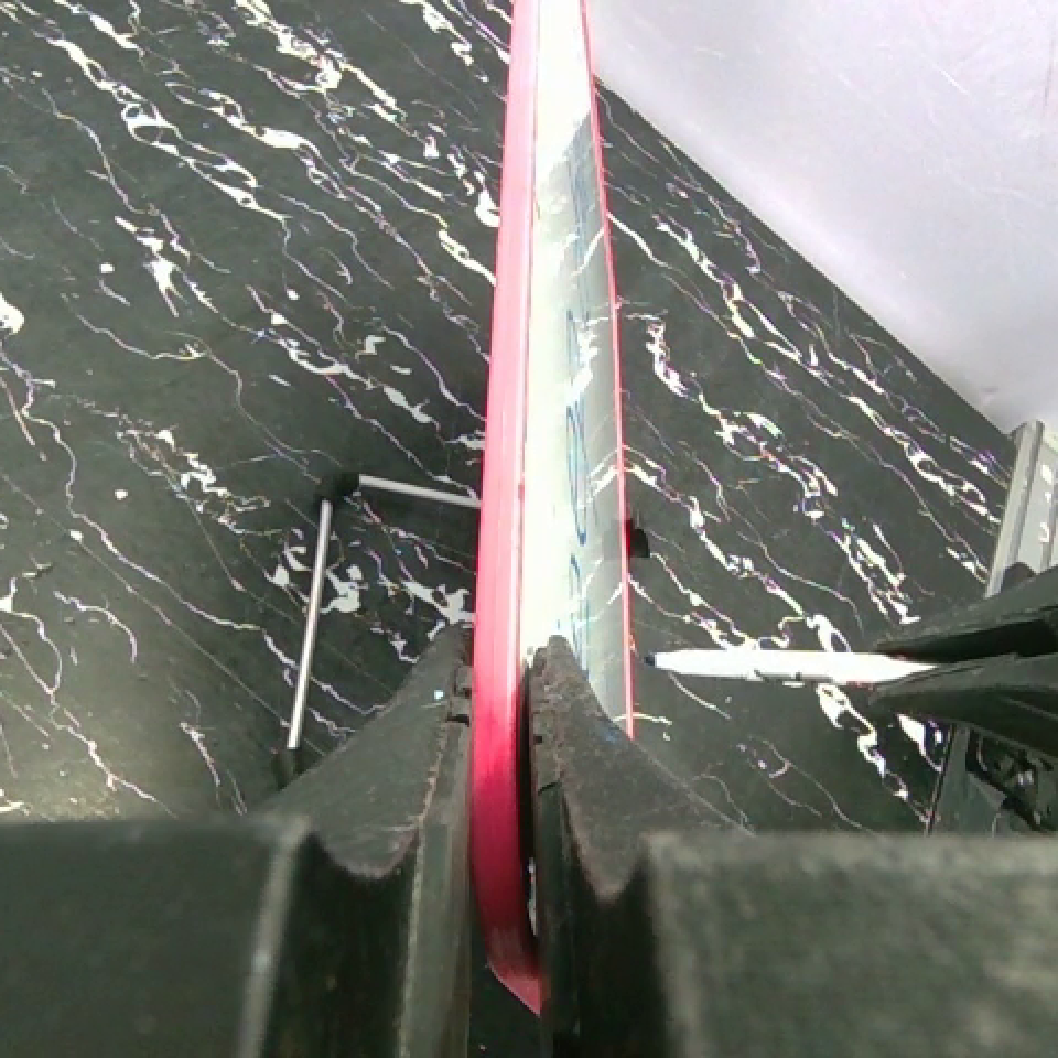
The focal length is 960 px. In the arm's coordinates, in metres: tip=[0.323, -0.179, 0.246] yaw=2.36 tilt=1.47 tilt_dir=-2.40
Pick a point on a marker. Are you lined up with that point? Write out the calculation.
Marker: at (834, 671)
Spot straight below the gripper: (500, 652)
Error right in the picture: about 0.157 m
Error up in the picture: about 0.064 m
Picture right, in the arm's axes = (cos(yaw), sin(yaw)) = (cos(2.36), sin(2.36)) = (-0.710, 0.704)
Picture up, in the arm's axes = (-sin(yaw), cos(yaw)) = (-0.704, -0.710)
Move = error right * picture right + error up * picture up = 0.157 * (-0.710, 0.704) + 0.064 * (-0.704, -0.710) = (-0.157, 0.065) m
New position = tip + move = (0.323, -0.179) + (-0.157, 0.065) = (0.166, -0.114) m
Distance to move = sqrt((-0.157)^2 + 0.065^2) = 0.170 m
Lined up (within 0.02 m)? 0.170 >= 0.02, so no
